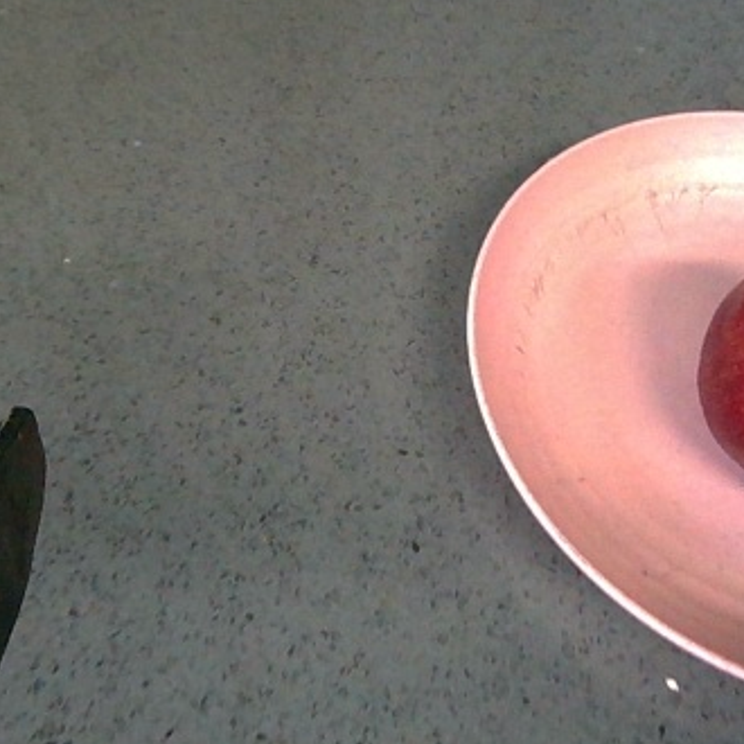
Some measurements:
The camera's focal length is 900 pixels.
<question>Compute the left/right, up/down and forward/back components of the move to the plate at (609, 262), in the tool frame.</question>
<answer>right by 10.8 centimeters, down by 10.9 centimeters, forward by 22.7 centimeters</answer>
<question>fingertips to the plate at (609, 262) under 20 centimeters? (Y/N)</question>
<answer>N</answer>
